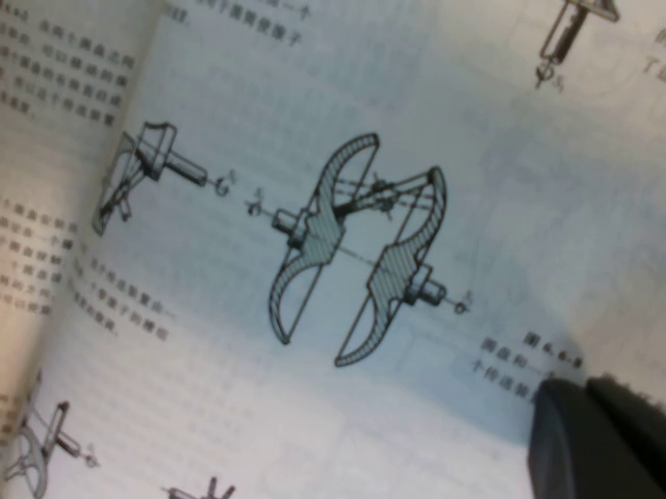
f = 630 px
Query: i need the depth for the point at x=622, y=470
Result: around 3 in
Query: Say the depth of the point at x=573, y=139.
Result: around 4 in
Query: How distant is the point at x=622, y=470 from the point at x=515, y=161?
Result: around 2 in
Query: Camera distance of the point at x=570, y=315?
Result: around 5 in
